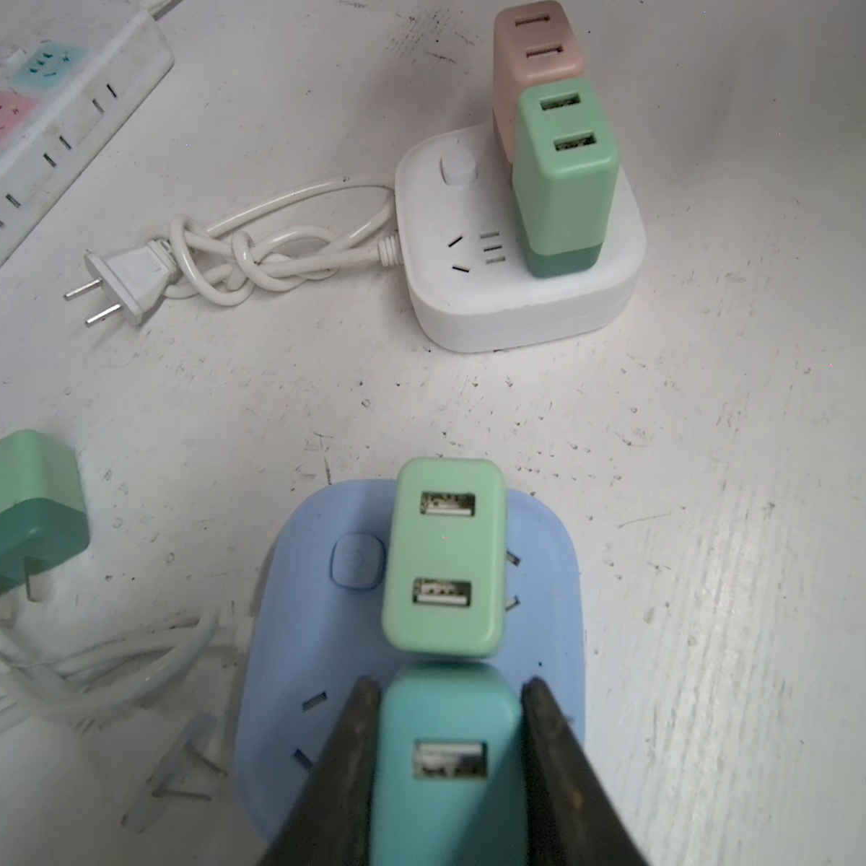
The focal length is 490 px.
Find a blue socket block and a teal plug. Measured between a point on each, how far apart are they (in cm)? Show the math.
Blue socket block: pixel (55, 61), depth ≈ 27.7 cm
Teal plug: pixel (564, 172), depth ≈ 14.8 cm
Gap across the image ≈ 28.6 cm
Depth gap = 27.7 - 14.8 = 12.9 cm
Straight-line distance = √(gap across the image² + depth gap²) = √(28.6² + 12.9²) = 31.4 cm
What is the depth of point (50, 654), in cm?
18.0
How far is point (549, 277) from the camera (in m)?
0.184
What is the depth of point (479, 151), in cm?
21.7
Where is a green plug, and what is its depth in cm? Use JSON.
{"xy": [6, 497], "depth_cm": 17.6}
